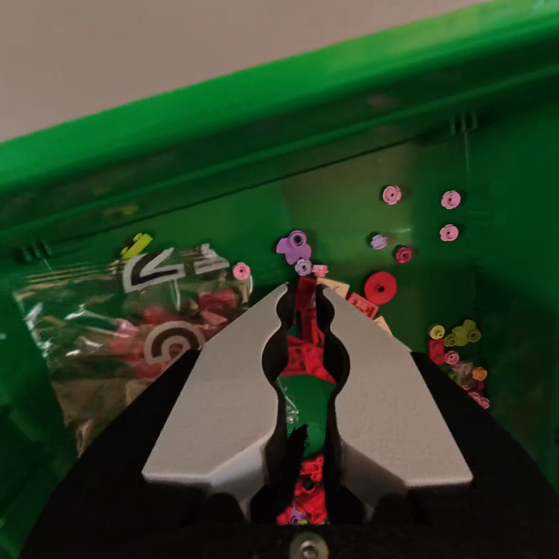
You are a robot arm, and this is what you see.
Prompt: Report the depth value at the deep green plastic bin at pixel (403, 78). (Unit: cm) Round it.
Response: 5 centimetres

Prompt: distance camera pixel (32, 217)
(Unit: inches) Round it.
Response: 3 inches

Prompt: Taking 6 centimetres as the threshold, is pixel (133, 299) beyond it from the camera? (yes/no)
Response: Yes

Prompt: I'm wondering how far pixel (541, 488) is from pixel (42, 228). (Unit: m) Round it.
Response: 0.12 metres

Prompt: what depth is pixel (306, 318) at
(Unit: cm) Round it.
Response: 16 centimetres

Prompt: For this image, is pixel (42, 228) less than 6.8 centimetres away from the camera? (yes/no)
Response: No

